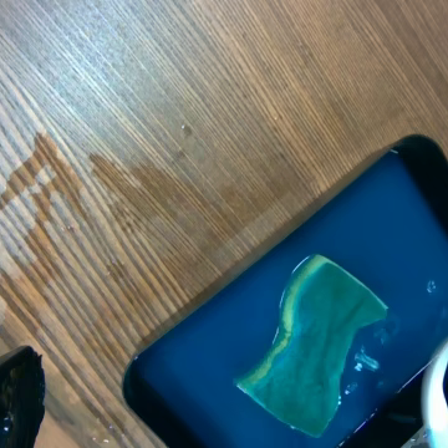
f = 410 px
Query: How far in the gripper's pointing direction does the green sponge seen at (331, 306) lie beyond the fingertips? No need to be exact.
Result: 6in.
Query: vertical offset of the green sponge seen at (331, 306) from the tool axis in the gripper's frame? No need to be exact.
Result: Down 4in.
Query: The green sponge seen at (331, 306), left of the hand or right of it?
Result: Right.
